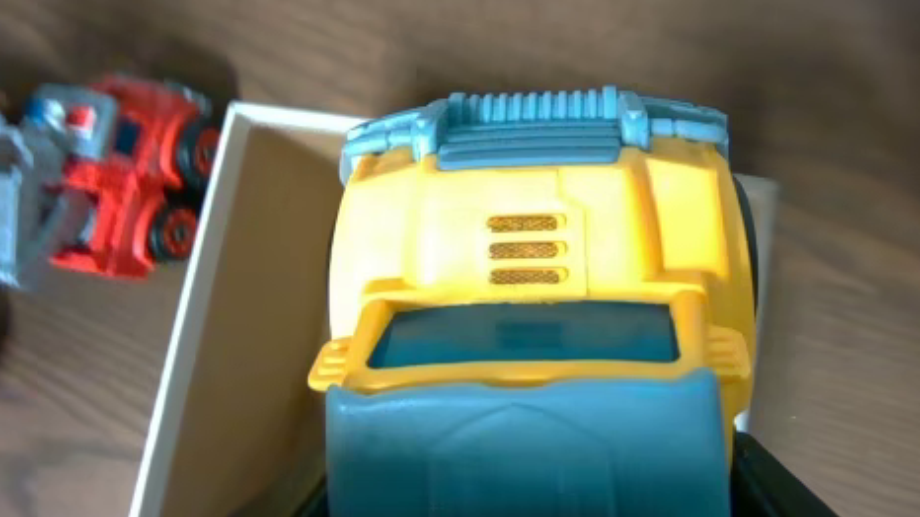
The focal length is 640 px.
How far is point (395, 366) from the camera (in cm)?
7.2
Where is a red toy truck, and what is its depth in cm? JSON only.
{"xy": [93, 170], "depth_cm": 27.6}
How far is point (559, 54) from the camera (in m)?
0.316
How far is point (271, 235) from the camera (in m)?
0.252
